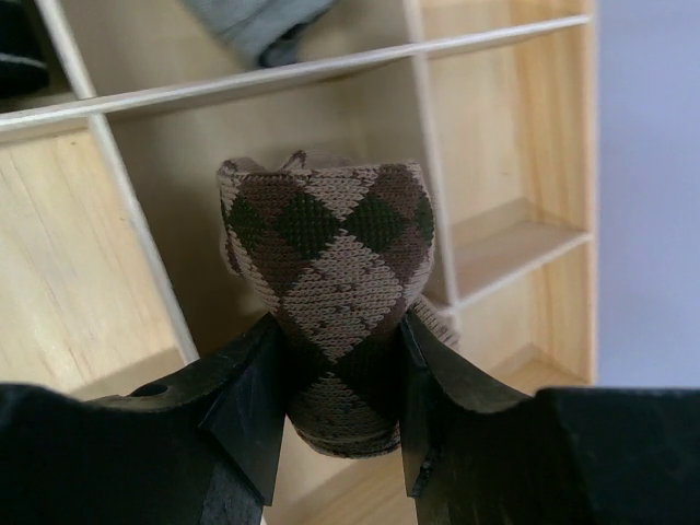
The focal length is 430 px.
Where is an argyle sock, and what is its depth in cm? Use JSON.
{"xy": [329, 235], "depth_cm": 10.2}
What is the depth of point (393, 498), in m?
0.233
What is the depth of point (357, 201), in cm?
10.1
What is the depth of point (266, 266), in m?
0.106
